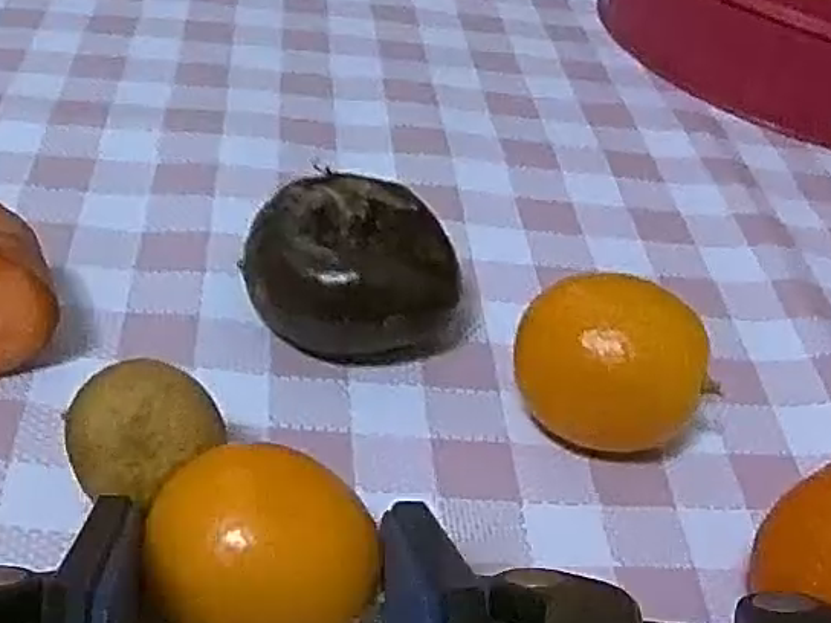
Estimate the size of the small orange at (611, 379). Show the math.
Real size ≈ 3.2 cm
Endpoints: (611, 274), (611, 454)
Apparent size = 454 − 274 = 180 px
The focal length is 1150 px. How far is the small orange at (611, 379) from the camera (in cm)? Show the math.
Depth = focal length × real size / apparent size = 1150 × 3.2 / 180 = 20.4 cm
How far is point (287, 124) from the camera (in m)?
0.299
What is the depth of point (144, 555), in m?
0.146
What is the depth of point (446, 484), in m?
0.195
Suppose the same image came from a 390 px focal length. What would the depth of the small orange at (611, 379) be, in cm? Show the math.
Depth = focal length × real size / apparent size = 390 × 3.2 / 180 = 6.9 cm
